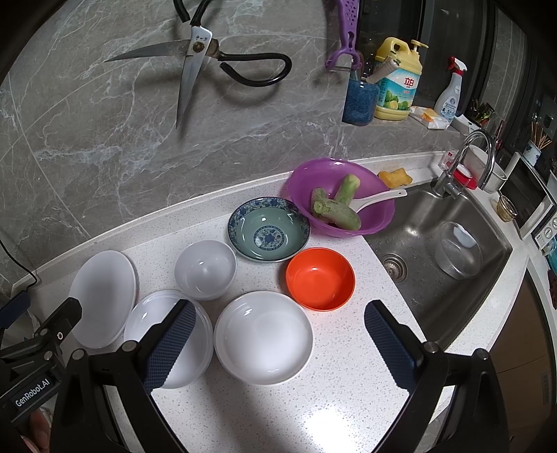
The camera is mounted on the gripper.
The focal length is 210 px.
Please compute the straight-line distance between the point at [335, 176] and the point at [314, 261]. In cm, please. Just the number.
19.9
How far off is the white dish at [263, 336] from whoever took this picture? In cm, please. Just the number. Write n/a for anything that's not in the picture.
32.1
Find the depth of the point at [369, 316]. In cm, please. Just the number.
9.5
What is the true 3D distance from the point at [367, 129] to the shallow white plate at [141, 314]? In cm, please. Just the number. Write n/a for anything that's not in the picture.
61.1
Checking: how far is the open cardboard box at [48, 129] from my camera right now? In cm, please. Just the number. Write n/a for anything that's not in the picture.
n/a
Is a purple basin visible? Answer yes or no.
Yes.
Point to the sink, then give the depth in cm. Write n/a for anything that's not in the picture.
[435, 216], 61.3 centimetres
